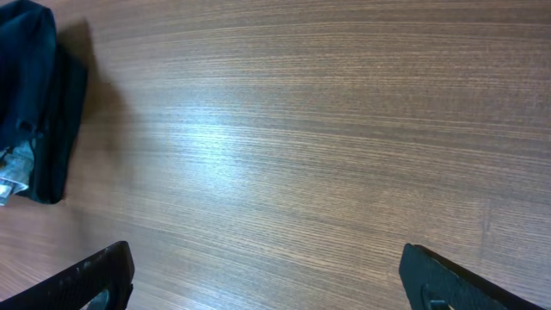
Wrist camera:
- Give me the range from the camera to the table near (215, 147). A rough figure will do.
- 37cm.
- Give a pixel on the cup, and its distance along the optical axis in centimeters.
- I don't see any cup in this image.
